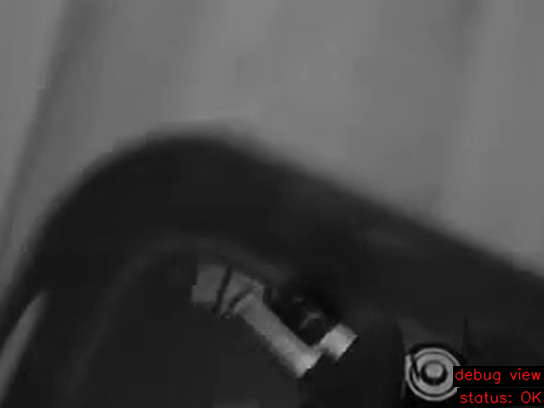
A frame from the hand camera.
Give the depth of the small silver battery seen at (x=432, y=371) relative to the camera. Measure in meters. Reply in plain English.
Maybe 0.087 m.
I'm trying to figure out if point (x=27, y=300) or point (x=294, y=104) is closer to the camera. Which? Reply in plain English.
Point (x=27, y=300) is closer to the camera.
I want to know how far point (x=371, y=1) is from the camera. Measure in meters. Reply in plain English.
Looks like 0.245 m.
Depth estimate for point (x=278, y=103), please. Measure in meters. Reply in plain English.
The camera is 0.234 m from point (x=278, y=103).
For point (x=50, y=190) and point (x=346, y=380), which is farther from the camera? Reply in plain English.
It's point (x=50, y=190).
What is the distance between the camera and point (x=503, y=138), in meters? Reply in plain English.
Estimated at 0.250 m.
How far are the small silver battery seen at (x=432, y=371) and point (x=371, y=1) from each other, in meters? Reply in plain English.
About 0.186 m apart.
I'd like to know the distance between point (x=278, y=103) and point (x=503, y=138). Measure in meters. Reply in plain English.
~0.087 m
